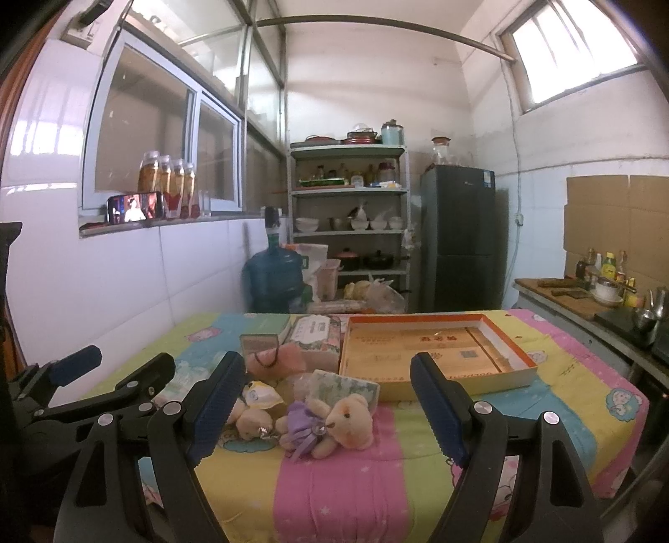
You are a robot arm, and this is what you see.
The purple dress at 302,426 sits 239 millimeters from the camera.
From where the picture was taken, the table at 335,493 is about 180 millimeters away.
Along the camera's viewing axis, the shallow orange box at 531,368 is 272 millimeters out.
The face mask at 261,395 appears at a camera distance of 277 millimeters.
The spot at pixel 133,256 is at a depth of 454 millimeters.
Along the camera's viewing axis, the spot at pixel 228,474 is 195 millimeters out.
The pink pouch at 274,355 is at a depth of 336 millimeters.
